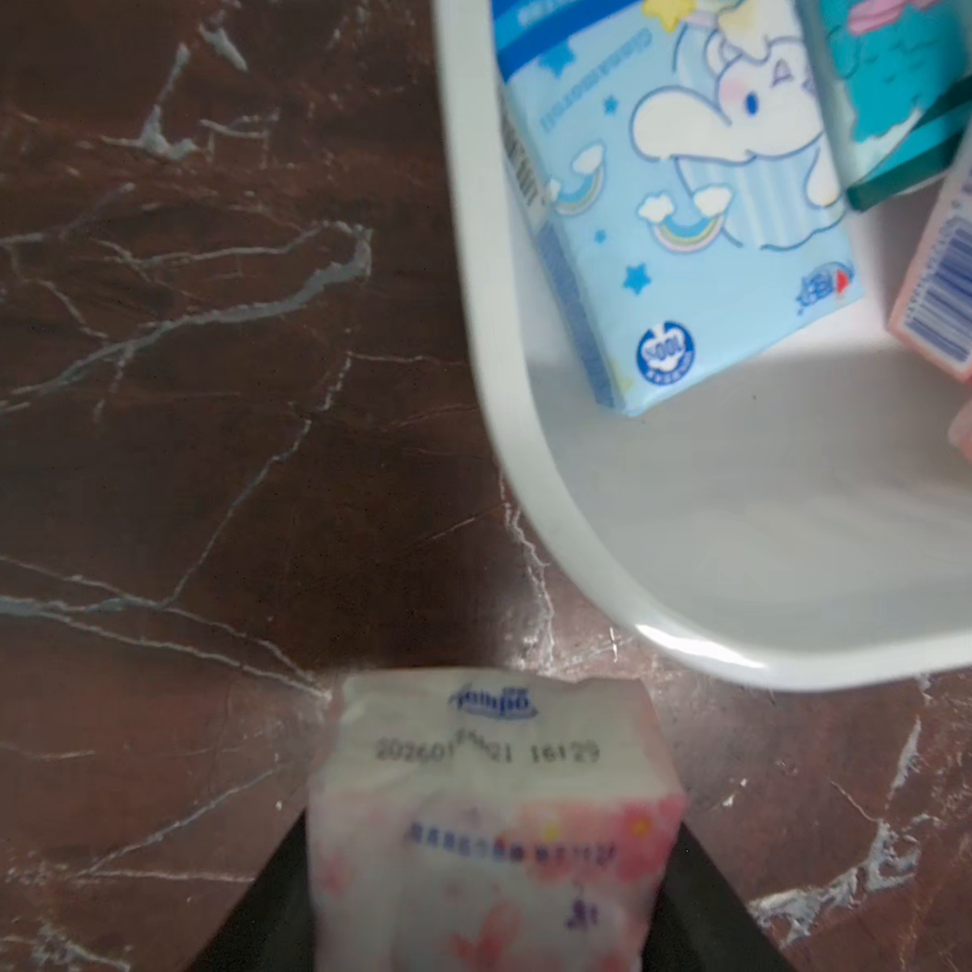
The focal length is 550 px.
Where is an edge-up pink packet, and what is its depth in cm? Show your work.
Position in the image: (497, 804)
Endpoints: (307, 820), (681, 820)
Apparent size = 681 - 307 = 374 px
Real size ≈ 4.4 cm
Distance from the camera = focal length · real size / apparent size = 550 · 4.4 / 374 = 6.5 cm
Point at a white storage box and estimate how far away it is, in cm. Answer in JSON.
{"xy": [768, 592], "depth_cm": 8.5}
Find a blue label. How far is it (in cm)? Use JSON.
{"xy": [665, 352], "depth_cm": 10.1}
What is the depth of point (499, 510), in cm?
13.2
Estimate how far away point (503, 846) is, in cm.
6.2
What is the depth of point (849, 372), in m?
0.136
